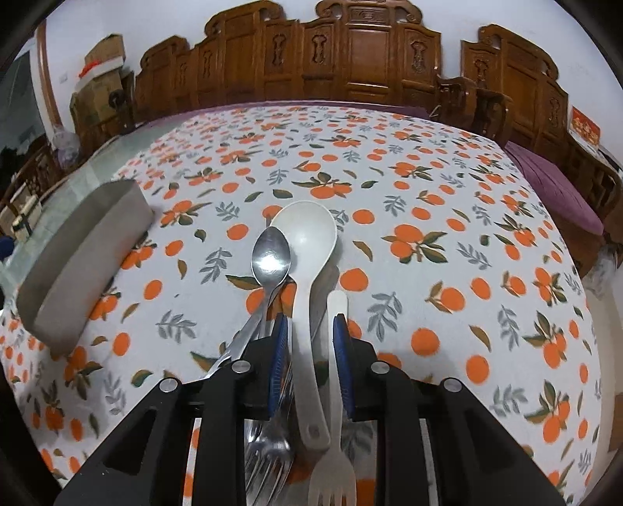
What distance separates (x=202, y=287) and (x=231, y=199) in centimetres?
11.5

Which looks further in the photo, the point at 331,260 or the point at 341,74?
the point at 341,74

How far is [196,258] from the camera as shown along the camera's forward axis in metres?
0.197

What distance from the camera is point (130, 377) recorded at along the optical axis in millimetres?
126

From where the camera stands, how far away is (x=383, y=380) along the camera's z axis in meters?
0.070

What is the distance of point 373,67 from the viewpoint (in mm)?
823

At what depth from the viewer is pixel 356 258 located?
18.8 centimetres

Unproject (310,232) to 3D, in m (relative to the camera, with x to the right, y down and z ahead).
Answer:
(0.000, -0.022, 0.173)

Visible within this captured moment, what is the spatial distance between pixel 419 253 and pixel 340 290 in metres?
0.077

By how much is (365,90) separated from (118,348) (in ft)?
4.077

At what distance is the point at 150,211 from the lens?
0.232 meters

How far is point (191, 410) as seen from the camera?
0.201 feet

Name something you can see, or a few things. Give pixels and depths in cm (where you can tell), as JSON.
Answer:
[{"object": "white fork", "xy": [335, 467], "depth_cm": 9.3}, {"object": "big white spoon", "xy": [306, 234], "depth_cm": 17.4}, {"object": "tray", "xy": [78, 265]}, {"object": "metal spoon", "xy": [271, 253], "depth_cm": 16.6}]

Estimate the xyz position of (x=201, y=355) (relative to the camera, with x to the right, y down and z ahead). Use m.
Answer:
(-0.073, 0.062, 0.140)

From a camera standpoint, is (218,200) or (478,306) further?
(218,200)

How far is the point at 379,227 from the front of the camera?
209mm

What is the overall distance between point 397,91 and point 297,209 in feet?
3.609

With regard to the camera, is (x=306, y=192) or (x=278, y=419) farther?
(x=306, y=192)
